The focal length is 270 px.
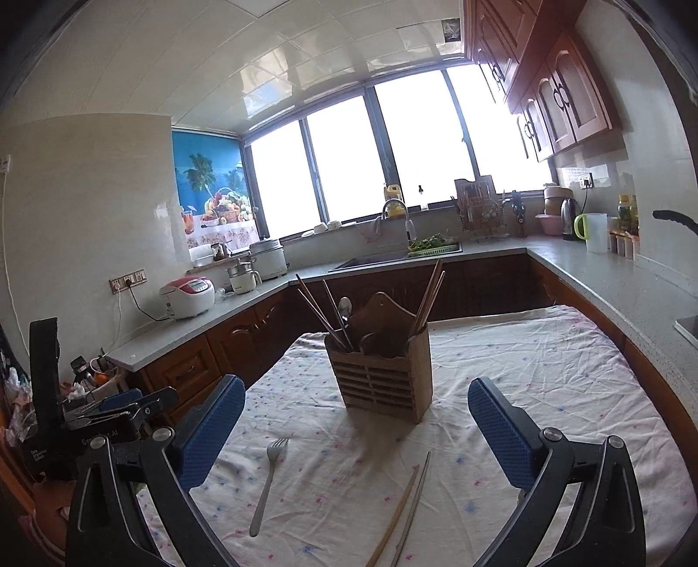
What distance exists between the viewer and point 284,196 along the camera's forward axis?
2337 mm

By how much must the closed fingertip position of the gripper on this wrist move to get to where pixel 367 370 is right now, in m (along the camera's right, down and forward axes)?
(0.018, 0.068, 0.253)

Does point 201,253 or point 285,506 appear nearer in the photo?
point 285,506

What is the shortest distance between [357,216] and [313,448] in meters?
2.036

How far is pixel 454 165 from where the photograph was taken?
5.739 feet

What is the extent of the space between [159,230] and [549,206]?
7.969 feet

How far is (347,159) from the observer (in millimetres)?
2043

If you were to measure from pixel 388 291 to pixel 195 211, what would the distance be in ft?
5.187

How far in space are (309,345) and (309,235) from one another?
1.601 metres

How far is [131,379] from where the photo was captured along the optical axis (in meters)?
0.763

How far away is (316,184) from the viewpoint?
2187mm

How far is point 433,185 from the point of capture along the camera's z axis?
1.852 metres

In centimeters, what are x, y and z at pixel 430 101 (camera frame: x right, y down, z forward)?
(59.4, -155.8, 163.3)

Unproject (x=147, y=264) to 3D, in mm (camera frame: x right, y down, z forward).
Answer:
(-1254, -210, 1258)

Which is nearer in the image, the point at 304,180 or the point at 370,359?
the point at 370,359

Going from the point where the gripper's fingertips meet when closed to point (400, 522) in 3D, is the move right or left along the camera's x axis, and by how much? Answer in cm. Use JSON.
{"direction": "right", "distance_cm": 4.7}

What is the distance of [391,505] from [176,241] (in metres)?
1.860

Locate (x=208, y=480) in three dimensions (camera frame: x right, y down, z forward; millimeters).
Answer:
(-222, 276, 295)

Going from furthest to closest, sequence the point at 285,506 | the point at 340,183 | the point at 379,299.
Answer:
the point at 340,183 > the point at 379,299 > the point at 285,506

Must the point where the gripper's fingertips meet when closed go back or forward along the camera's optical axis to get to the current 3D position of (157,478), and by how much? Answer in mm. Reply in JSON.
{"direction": "back", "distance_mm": 86}

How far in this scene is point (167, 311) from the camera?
126.1 cm

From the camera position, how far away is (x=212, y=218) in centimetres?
190.6

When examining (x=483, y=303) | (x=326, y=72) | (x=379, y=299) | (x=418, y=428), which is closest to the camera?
(x=418, y=428)

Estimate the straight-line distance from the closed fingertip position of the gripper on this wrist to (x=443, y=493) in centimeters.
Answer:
23.2

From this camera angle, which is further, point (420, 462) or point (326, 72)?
point (326, 72)

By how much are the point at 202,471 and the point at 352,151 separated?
233.3 cm

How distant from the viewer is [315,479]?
11.58 inches
